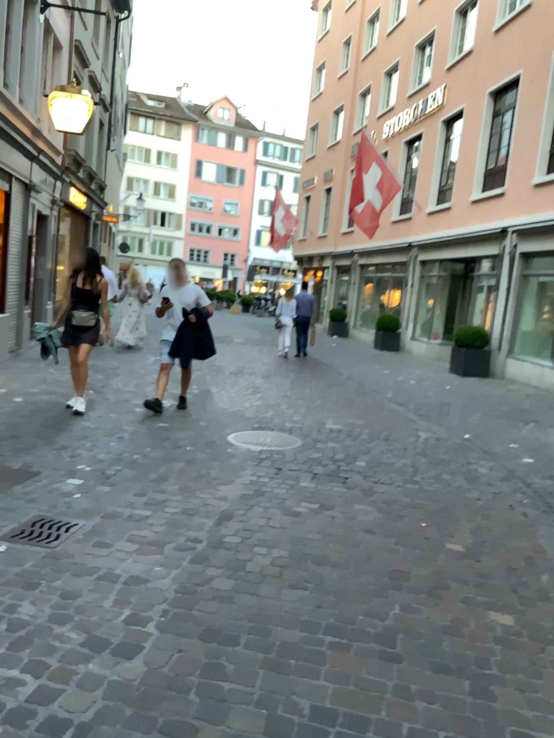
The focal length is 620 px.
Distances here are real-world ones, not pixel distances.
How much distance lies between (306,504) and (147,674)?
2057 mm

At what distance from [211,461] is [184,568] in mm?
1961

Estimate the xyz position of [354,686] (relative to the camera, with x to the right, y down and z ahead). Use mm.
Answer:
(277, 1142, 2172)

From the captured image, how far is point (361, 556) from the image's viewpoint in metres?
3.29

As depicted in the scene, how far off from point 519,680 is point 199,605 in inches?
50.5

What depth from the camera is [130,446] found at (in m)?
4.99

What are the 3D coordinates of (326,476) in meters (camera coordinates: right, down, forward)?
(0.39, 0.90, 4.86)

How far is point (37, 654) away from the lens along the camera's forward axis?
2.17 meters

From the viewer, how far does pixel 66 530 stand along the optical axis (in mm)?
3279

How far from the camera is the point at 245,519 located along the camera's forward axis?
369 centimetres

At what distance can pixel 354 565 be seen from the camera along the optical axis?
3.17 meters

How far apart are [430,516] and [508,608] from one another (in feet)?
3.81

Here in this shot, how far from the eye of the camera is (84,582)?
2719 mm

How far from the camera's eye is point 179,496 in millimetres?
3992

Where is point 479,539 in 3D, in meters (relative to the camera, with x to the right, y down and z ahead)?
(1.22, 1.08, 3.73)

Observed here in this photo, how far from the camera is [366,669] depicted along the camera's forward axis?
2281mm
